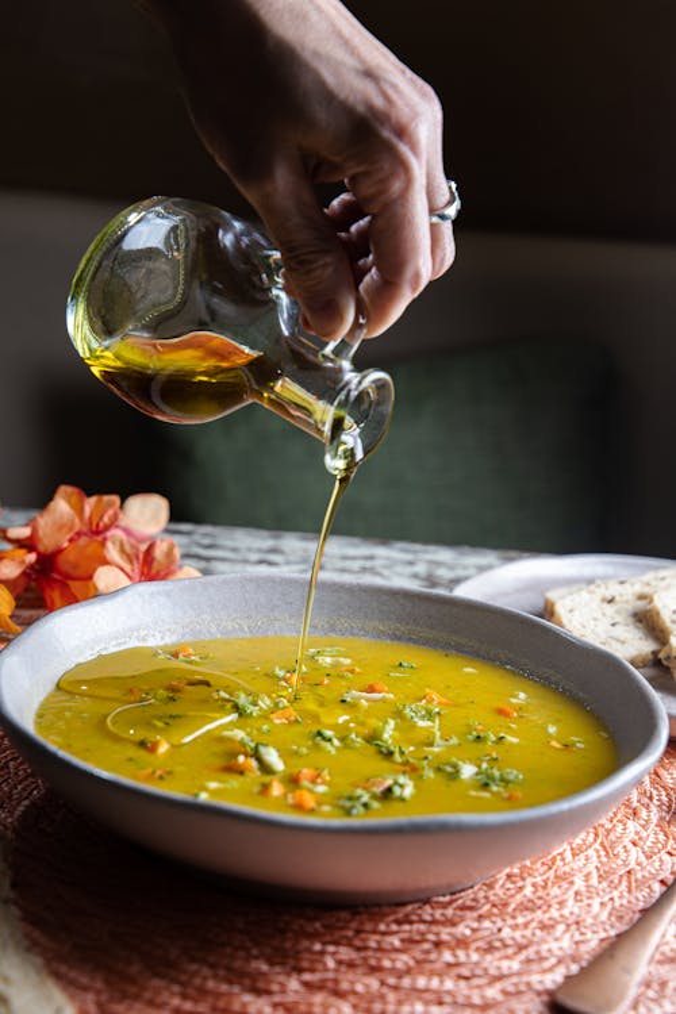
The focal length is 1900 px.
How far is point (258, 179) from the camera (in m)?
0.649
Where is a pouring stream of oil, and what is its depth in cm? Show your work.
Pixel: (315, 572)
Endpoints: (294, 694), (342, 475)
Size in the image = √((342 - 294)² + (694 - 475)²) = 224 px
True size ≈ 8.3 cm
Depth = focal length · true size / size in the image = 1900 · 8.3 / 224 = 70.4 cm
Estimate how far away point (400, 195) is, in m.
0.655
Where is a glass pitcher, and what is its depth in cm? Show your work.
Pixel: (215, 330)
Endpoints: (88, 252), (383, 433)
Size in the image = √((383 - 88)² + (433 - 252)²) = 346 px
True size ≈ 12.6 cm
Depth = focal length · true size / size in the image = 1900 · 12.6 / 346 = 69.2 cm
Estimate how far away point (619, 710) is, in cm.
67.1
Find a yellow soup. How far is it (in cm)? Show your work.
Pixel: (327, 726)
Endpoints: (39, 710), (611, 746)
Size in the image = √((611 - 39)² + (746 - 710)²) = 573 px
True size ≈ 20.0 cm
Depth = focal length · true size / size in the image = 1900 · 20.0 / 573 = 66.3 cm
